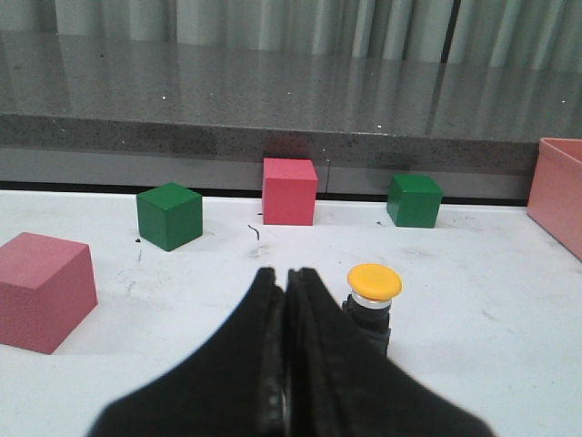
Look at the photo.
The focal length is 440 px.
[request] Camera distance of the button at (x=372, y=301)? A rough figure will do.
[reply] The button at (x=372, y=301) sits 31 cm from the camera.
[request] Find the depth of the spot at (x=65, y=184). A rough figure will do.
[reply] The photo places the spot at (x=65, y=184) at a depth of 56 cm.
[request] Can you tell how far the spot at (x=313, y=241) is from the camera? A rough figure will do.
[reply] As far as I can tell, the spot at (x=313, y=241) is 50 cm from the camera.
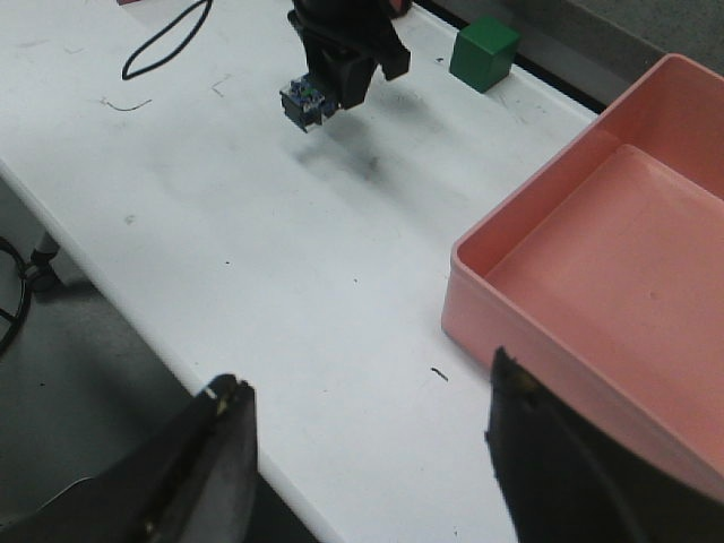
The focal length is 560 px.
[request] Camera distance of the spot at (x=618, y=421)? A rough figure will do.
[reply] The spot at (x=618, y=421) sits 34 cm from the camera.
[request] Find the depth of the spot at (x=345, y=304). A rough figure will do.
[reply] The photo places the spot at (x=345, y=304) at a depth of 45 cm.
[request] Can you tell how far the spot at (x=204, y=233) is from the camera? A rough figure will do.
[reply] As far as I can tell, the spot at (x=204, y=233) is 48 cm from the camera.
